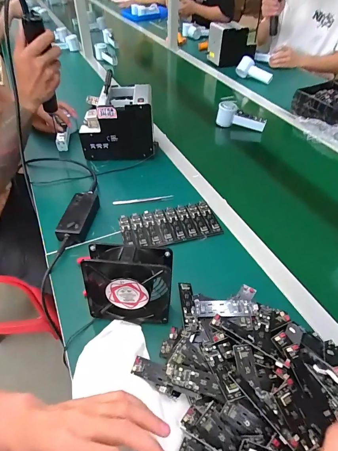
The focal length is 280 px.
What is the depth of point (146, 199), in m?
0.630
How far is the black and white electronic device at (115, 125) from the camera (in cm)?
73.3
